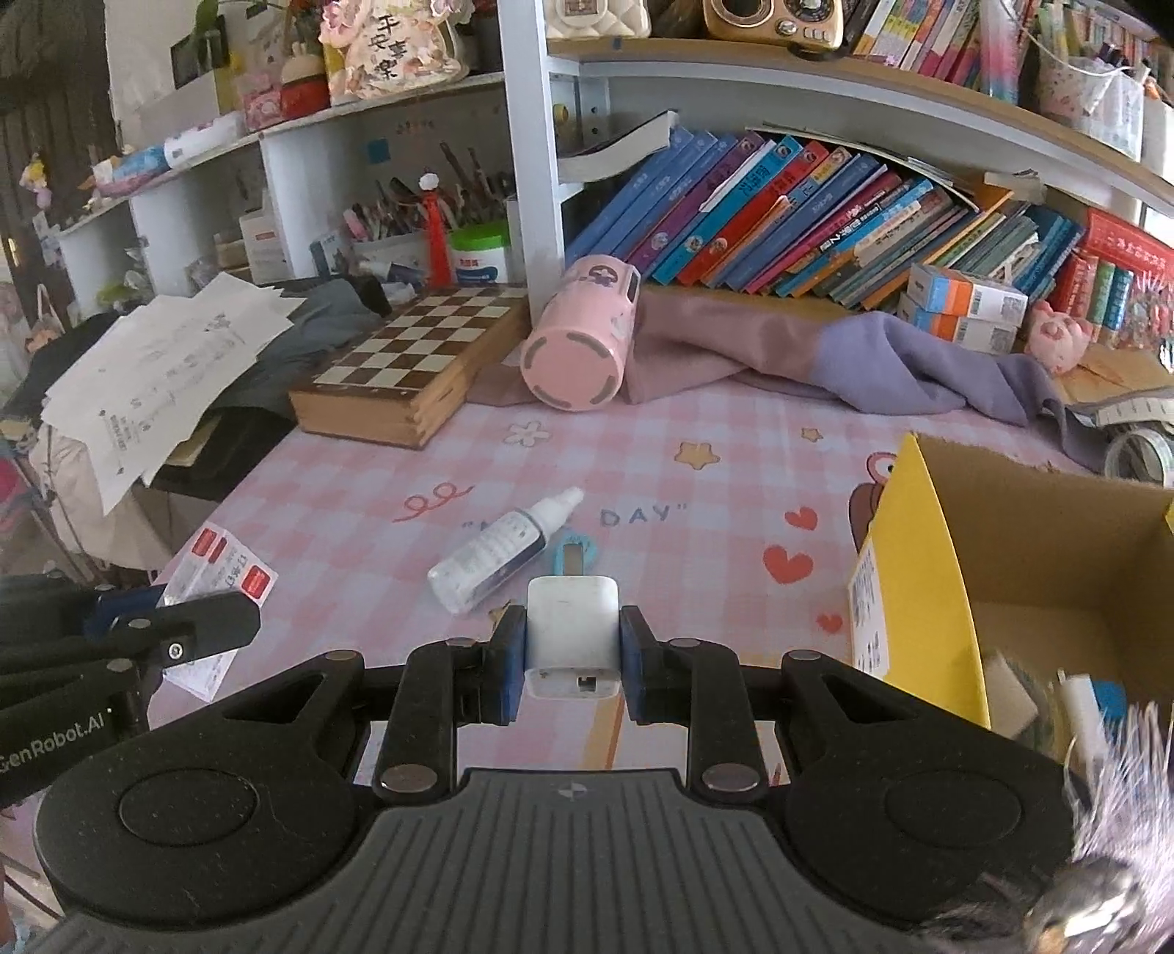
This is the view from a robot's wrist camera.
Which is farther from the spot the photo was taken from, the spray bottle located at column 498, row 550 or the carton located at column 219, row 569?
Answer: The spray bottle.
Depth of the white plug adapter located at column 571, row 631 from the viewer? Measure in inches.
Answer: Approximately 5.2 inches.
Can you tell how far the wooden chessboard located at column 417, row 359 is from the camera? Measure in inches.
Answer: Approximately 19.3 inches.
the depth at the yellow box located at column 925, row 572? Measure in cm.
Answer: Approximately 19.9 centimeters.
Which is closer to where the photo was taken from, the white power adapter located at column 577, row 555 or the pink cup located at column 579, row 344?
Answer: The white power adapter.
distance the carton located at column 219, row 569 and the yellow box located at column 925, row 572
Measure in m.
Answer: Approximately 0.274 meters.
